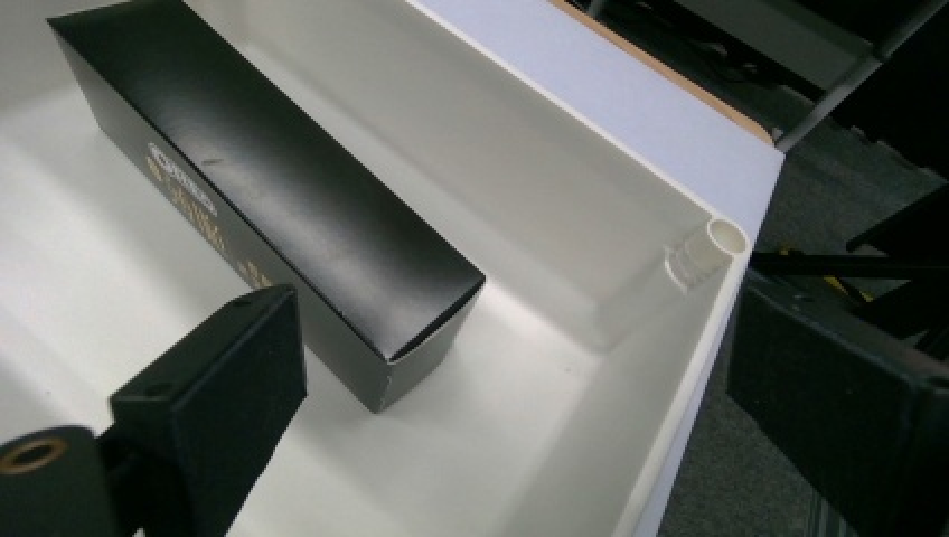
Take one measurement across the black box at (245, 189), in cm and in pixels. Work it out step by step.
Physical size ≈ 6.6 cm
Edge pixels: (202, 233), (315, 121)
Size in pixels = √((315 - 202)² + (233 - 121)²) = 159 px
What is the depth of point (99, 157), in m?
0.22
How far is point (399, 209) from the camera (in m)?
0.18
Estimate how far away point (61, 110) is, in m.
0.23
